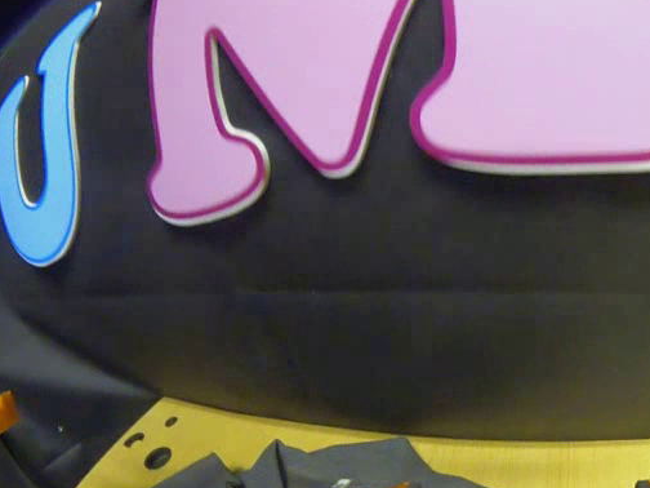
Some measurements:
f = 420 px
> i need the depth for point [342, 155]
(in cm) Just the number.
21.5
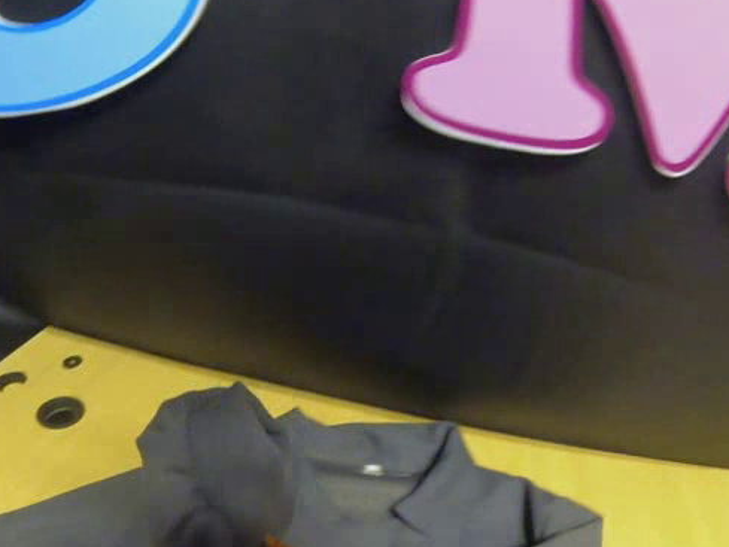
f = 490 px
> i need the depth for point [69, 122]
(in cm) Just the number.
28.2
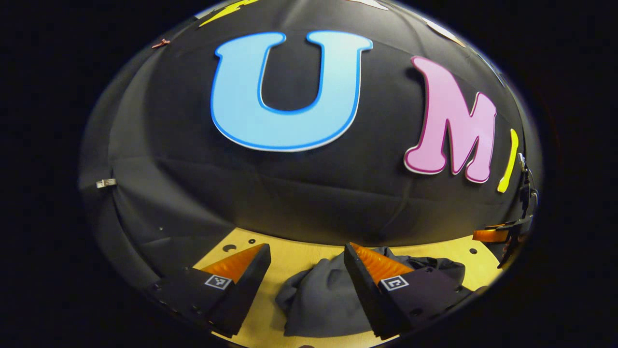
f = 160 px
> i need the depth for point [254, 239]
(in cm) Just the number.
44.8
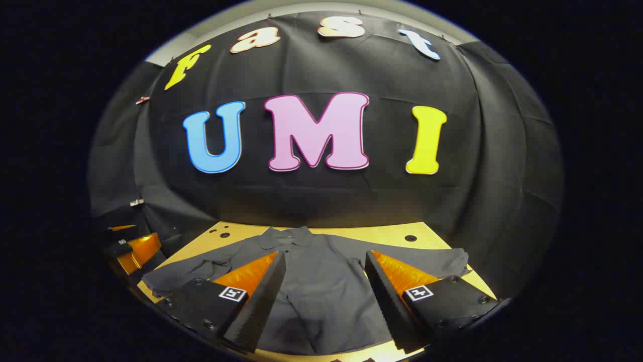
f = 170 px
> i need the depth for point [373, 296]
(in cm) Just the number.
31.6
